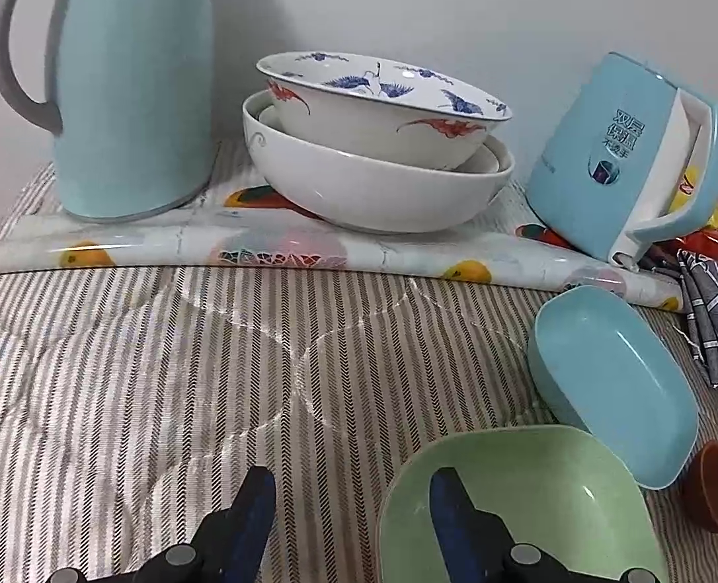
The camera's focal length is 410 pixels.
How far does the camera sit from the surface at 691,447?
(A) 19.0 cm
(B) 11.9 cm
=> (A) 19.0 cm
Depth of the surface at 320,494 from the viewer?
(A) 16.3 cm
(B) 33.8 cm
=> (A) 16.3 cm
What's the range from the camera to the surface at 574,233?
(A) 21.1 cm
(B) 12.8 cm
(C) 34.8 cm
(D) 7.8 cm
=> (C) 34.8 cm
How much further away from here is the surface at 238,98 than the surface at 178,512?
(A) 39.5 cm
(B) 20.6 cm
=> (B) 20.6 cm
